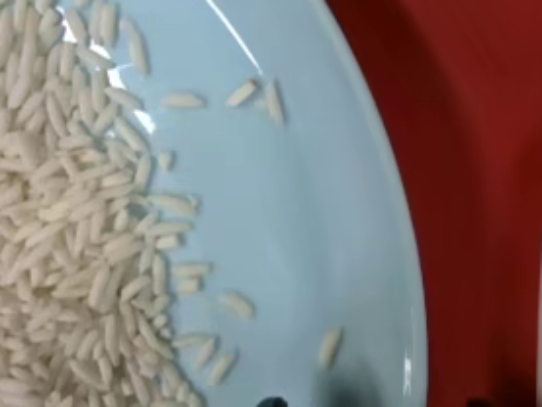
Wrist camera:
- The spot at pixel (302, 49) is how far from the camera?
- about 9.4 centimetres
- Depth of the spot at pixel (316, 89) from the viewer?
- about 9.5 centimetres
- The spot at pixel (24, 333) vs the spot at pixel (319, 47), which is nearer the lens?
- the spot at pixel (319, 47)
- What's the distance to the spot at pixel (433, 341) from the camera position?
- about 10.6 centimetres
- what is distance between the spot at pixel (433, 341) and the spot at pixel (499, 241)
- about 2.1 centimetres
